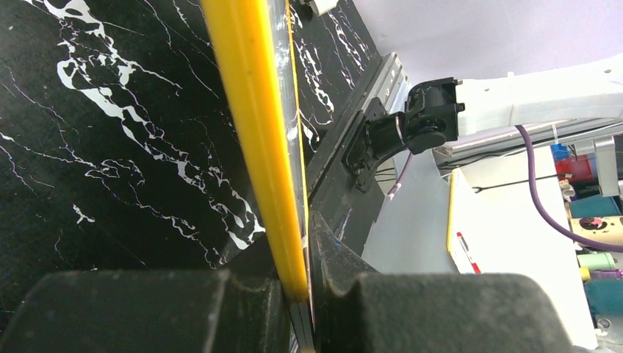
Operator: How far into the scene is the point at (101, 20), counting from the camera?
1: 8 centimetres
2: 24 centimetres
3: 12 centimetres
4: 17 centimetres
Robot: 2
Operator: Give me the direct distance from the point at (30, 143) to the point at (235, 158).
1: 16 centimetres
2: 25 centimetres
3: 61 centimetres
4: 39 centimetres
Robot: 1
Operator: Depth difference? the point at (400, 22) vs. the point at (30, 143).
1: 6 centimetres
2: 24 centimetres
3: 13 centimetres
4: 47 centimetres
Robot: 4
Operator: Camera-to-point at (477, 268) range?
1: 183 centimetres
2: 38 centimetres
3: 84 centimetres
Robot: 3
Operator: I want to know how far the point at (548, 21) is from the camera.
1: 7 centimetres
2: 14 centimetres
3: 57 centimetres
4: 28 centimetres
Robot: 3
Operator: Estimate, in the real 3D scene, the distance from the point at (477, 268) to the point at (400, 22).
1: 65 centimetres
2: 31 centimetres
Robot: 1
